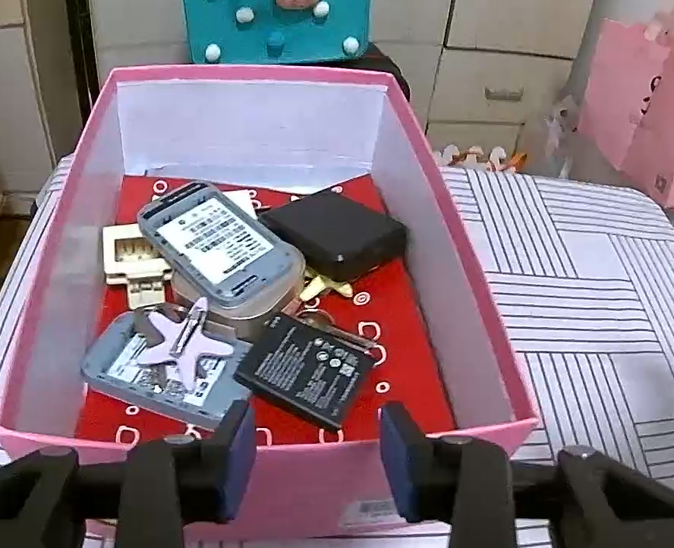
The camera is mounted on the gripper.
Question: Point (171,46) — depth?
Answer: 1.009 m.

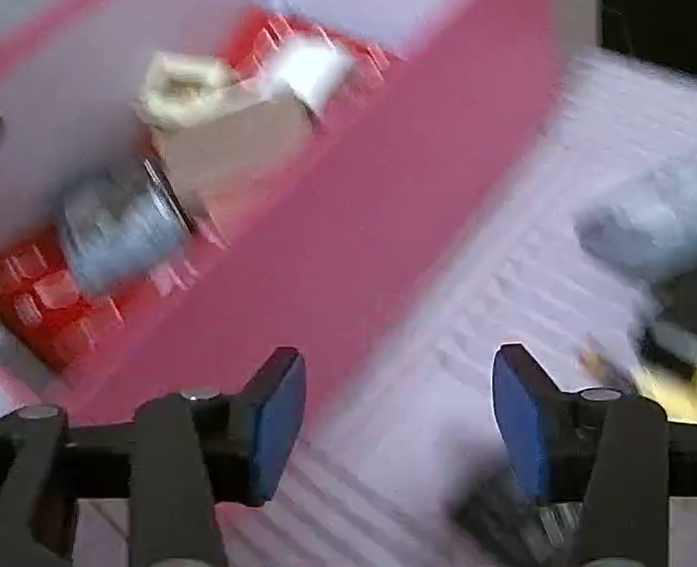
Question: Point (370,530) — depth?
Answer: 0.260 m.

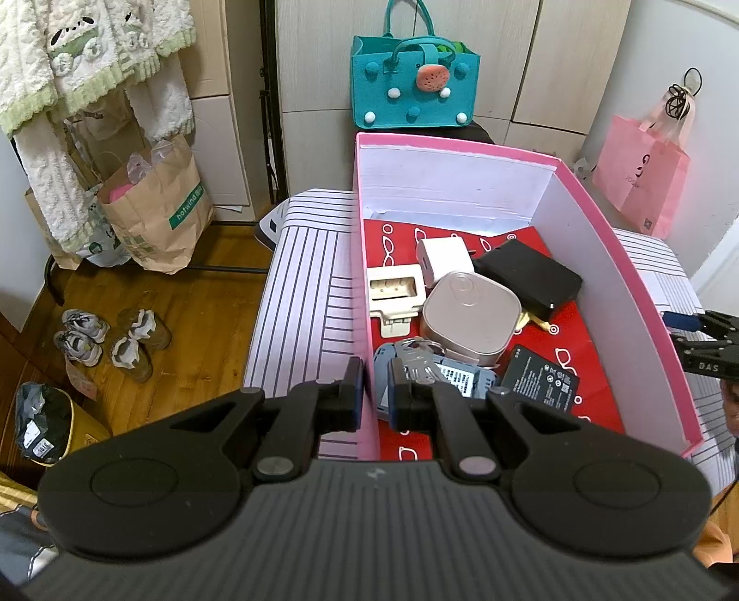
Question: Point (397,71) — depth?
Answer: 0.657 m.

